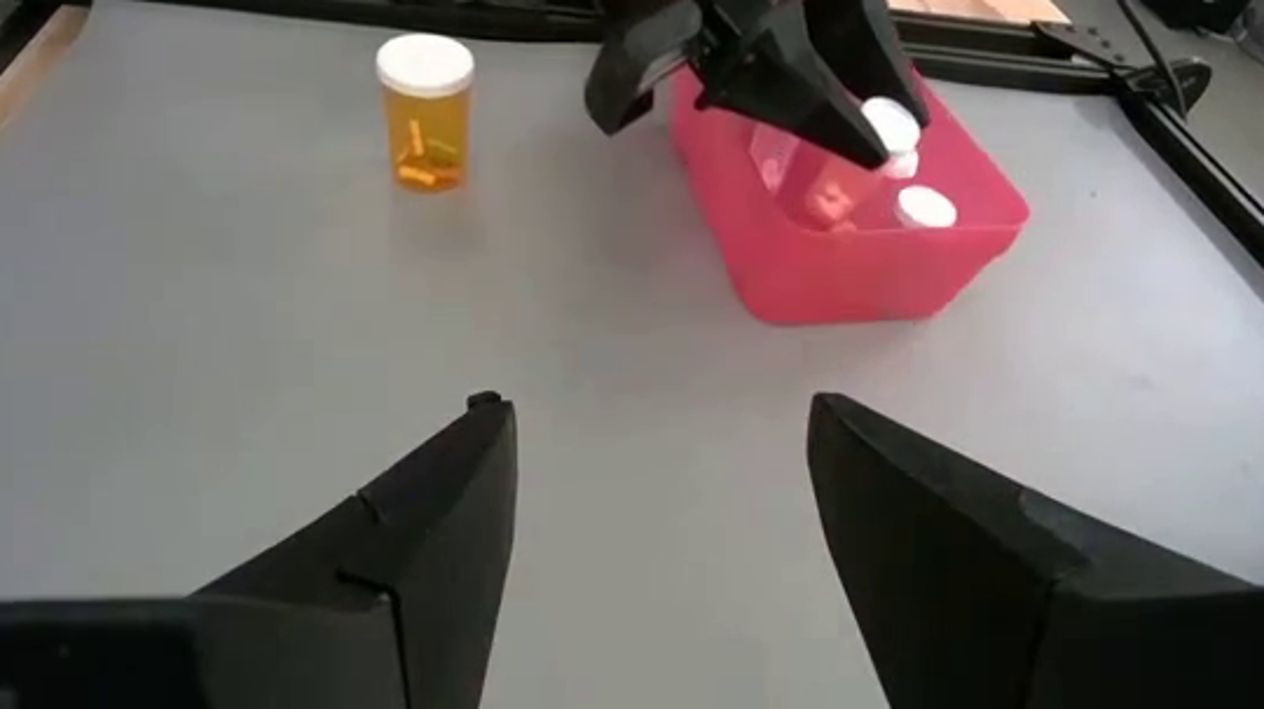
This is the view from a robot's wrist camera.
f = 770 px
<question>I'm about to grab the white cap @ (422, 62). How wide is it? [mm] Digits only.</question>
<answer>44</answer>
